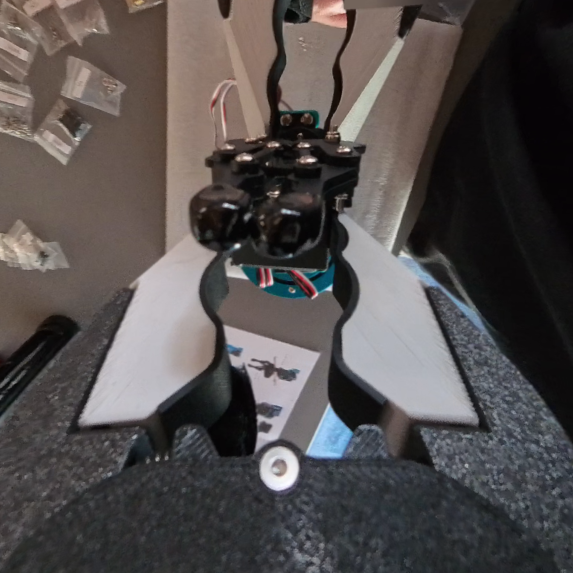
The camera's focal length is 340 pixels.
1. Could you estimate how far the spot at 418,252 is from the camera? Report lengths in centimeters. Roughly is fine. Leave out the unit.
41
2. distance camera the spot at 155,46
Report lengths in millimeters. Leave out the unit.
315
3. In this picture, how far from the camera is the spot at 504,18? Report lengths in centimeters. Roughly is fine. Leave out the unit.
30
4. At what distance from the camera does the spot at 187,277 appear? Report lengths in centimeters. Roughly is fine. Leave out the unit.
9
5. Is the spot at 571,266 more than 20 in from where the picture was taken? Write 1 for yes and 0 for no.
0
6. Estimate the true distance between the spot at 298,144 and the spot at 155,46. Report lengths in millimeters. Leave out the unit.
306
